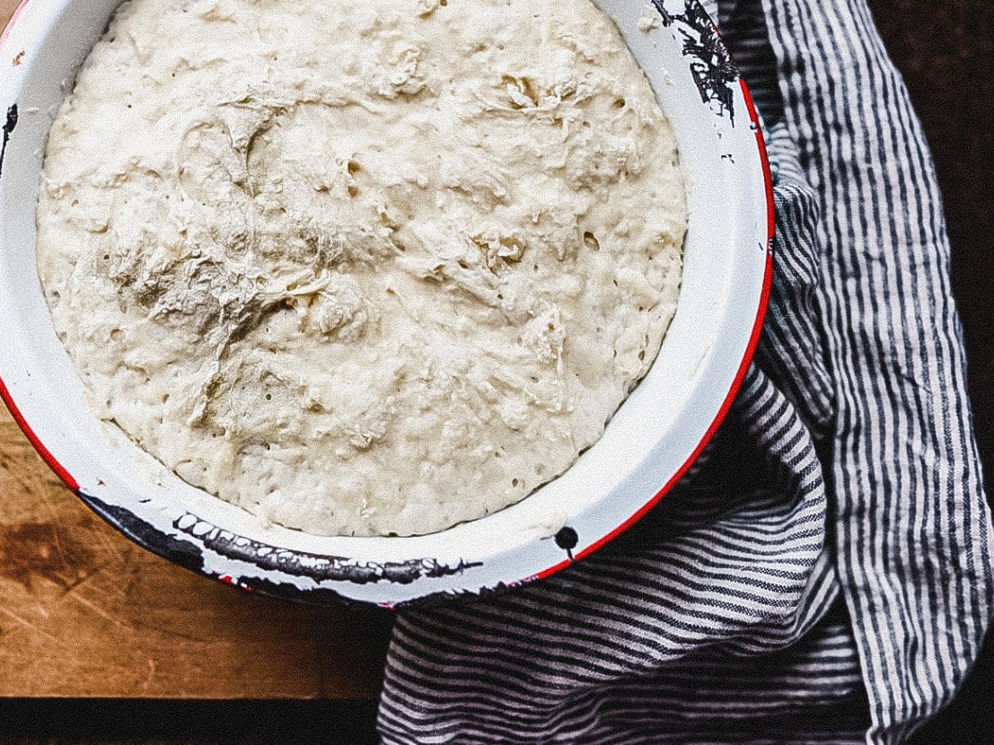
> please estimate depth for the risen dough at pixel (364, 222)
approximately 0.518 m
